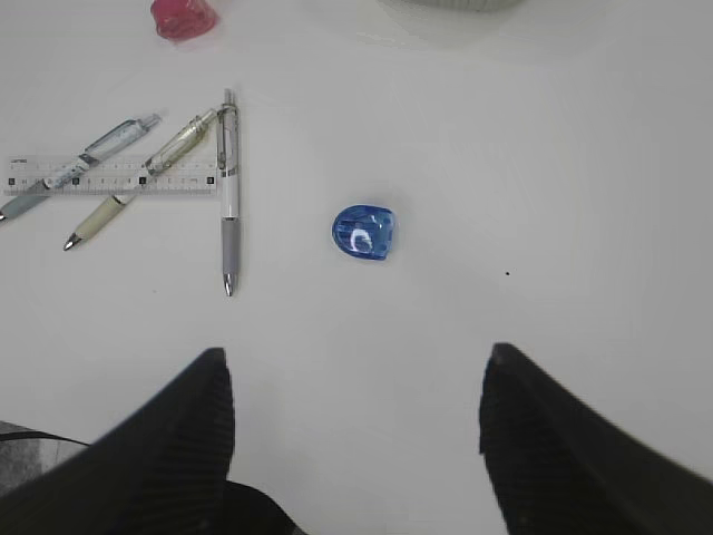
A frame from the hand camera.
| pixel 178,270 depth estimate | 40 cm |
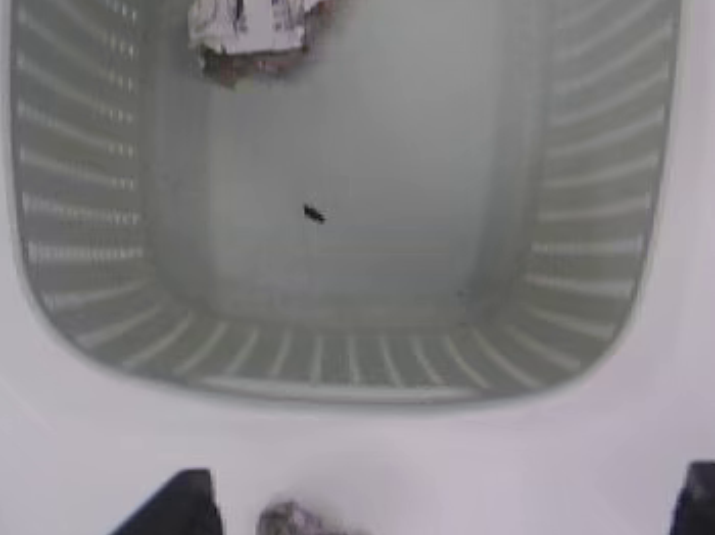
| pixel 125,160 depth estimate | 31 cm |
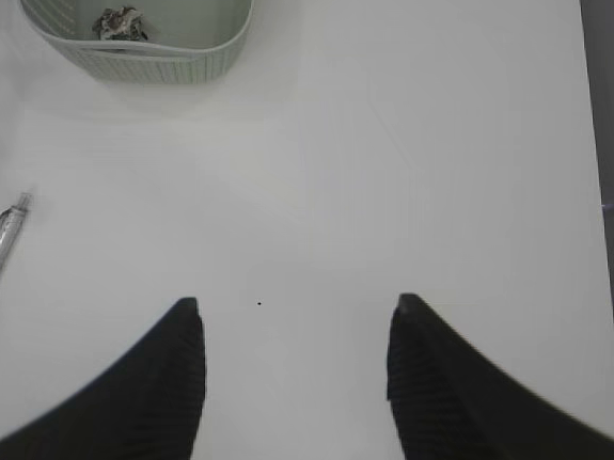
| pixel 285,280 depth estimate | 42 cm |
